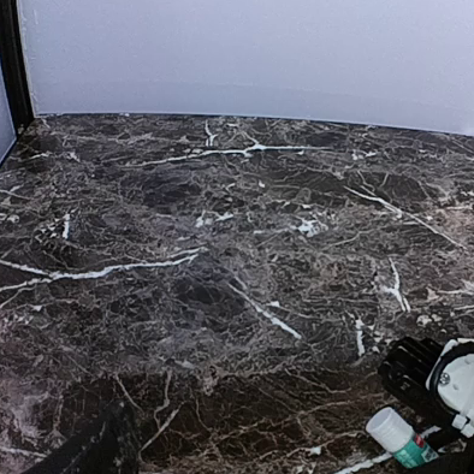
Q: what's the forward distance to the small white cap from the fingertips along the gripper's axis
A: 103 millimeters
Q: For the next grasp on the small white cap, shift left or shift right?
A: Right
Q: What is the vertical displacement of the small white cap from the gripper axis in the end effector's frame?
A: Down 144 millimeters
